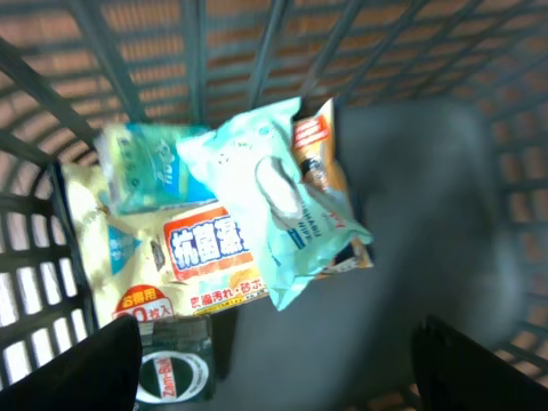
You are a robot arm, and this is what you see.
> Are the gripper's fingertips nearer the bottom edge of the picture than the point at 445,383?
no
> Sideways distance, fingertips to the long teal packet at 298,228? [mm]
15 millimetres right
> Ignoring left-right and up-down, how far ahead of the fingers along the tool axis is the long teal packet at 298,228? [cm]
12.4 centimetres
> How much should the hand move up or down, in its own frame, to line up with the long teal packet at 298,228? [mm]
38 millimetres down
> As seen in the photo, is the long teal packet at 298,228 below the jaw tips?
no
